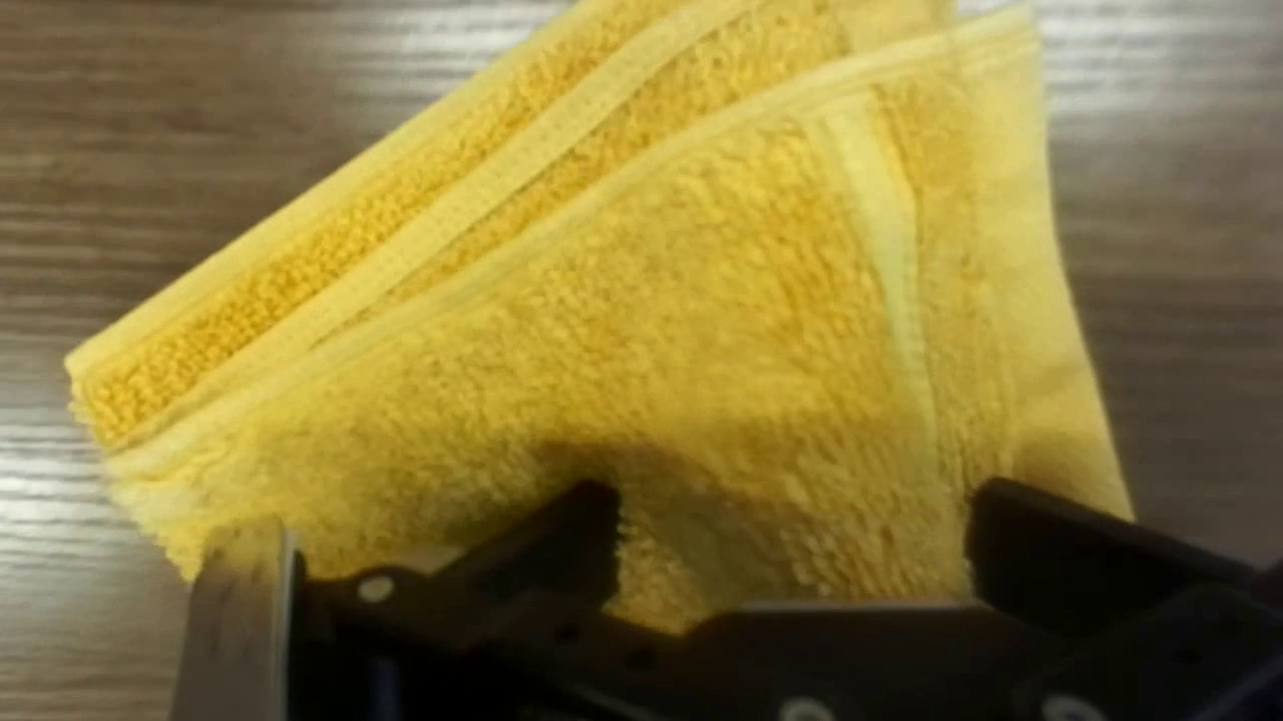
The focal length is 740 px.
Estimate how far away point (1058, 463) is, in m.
0.136
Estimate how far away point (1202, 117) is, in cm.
13.1
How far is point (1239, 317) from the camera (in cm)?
13.5
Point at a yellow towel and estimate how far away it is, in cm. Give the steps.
Pixel: (675, 276)
Edges: (73, 378), (1059, 264)
Size in pixels = √((1059 - 73)² + (378 - 264)²) = 993 px
Actual size ≈ 18.1 cm
Distance = focal length × actual size / size in pixels = 740 × 18.1 / 993 = 13.5 cm
